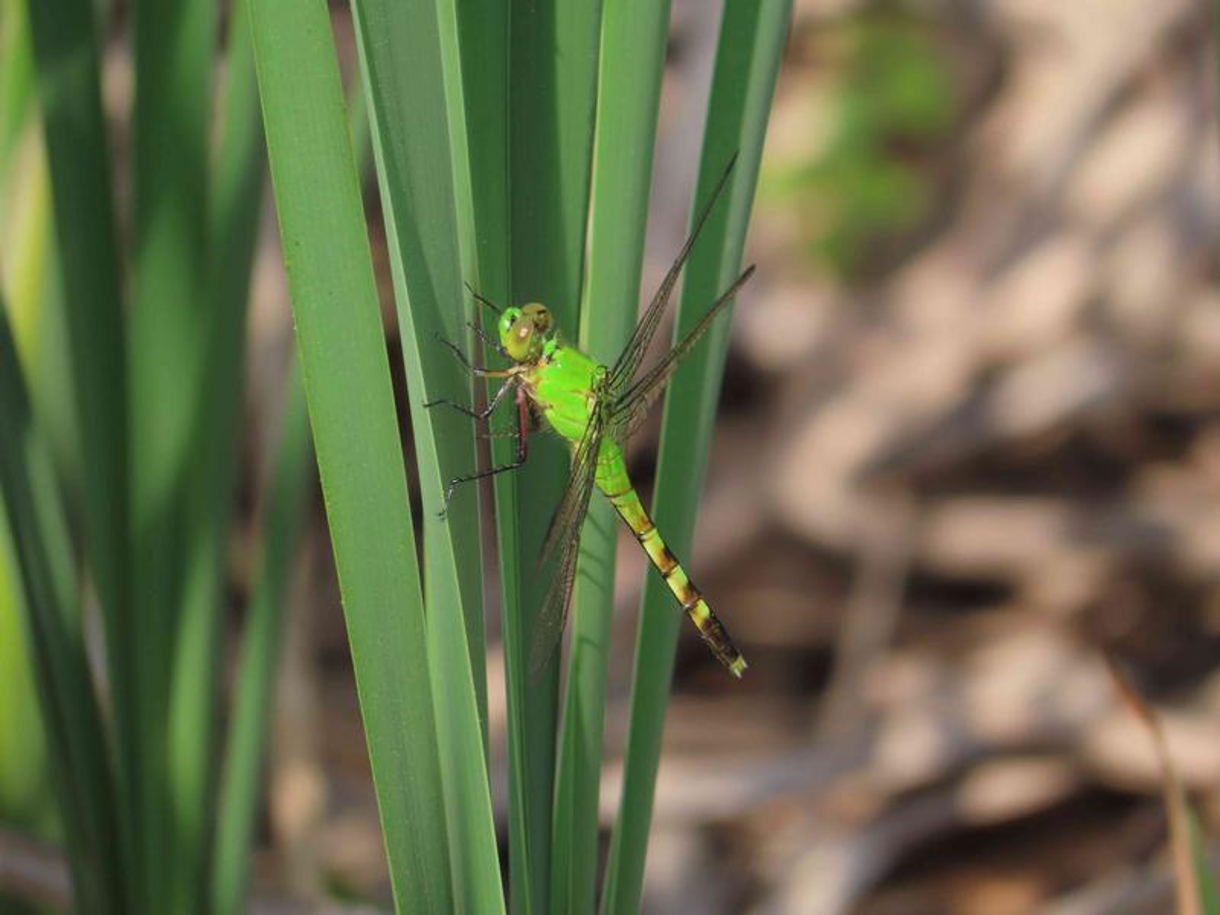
Query: Between the spot at pixel 72,194 and the dragonfly seen at 593,435, how far is it (centimetres)? A rough figure will do. Digits only.
Result: 5
Query: checking depth order, the dragonfly seen at 593,435 or the spot at pixel 407,601 nearer the camera?
Result: spot at pixel 407,601
Query: For this image, determine the depth of the spot at pixel 752,54. Answer in centimetres. A rough figure will do. Digits only.
Result: 15
Query: Of the spot at pixel 465,189 and the spot at pixel 72,194, which is a longer way from the camera?
Result: spot at pixel 72,194
Query: Say how far the spot at pixel 407,601 is from the spot at pixel 752,54. Answer in centimetres. A rough figure will do. Digits only.
Result: 5
